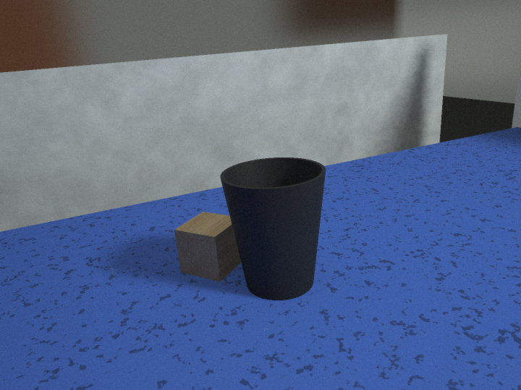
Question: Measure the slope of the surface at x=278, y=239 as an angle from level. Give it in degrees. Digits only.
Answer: 83

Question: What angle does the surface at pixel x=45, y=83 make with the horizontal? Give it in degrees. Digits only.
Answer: 90

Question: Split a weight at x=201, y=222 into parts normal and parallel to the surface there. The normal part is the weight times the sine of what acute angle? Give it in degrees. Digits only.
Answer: 90

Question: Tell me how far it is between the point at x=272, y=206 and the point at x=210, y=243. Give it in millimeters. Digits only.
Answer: 91

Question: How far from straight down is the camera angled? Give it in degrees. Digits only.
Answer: 70

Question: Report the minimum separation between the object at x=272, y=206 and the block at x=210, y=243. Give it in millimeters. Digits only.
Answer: 15

